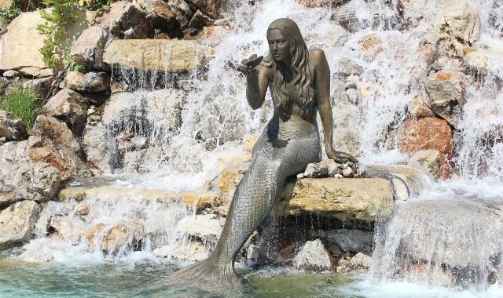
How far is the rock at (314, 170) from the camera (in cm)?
541.4
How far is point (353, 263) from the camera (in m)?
5.402
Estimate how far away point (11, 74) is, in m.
9.898
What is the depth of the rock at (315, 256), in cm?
541.0
